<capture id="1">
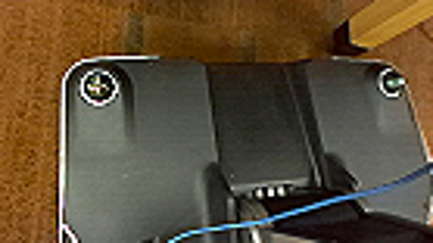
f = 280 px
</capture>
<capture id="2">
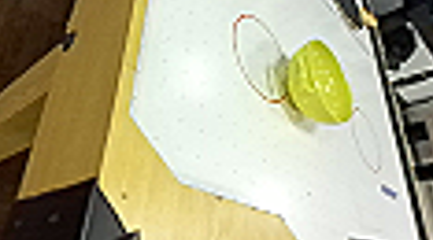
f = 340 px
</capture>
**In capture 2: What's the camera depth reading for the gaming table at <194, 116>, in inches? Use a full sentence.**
The range from the camera to the gaming table at <194, 116> is 12.6 in.

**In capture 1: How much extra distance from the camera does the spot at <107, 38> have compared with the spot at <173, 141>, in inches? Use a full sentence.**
The additional distance from the camera to the spot at <107, 38>, beyond the spot at <173, 141>, is 11.4 in.

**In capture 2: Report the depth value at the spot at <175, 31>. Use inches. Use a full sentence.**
Relative to the camera, the spot at <175, 31> sits at a depth of 13.1 in.

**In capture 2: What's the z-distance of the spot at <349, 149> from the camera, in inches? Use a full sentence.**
The spot at <349, 149> appears at a camera distance of 23.5 in.

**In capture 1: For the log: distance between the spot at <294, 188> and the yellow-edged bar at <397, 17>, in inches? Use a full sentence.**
The vector from the spot at <294, 188> to the yellow-edged bar at <397, 17> has a length of 22.0 in.

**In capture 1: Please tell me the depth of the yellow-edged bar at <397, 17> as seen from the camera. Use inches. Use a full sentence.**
From where the picture was taken, the yellow-edged bar at <397, 17> is about 29.6 in away.

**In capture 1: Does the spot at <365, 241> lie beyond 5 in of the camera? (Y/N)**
Y

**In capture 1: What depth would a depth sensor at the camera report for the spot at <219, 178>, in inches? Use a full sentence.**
The spot at <219, 178> has a depth from the camera of 16.3 in.

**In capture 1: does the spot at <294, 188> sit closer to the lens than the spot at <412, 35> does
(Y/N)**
Y

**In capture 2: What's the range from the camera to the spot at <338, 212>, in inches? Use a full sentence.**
The photo places the spot at <338, 212> at a depth of 19.6 in.

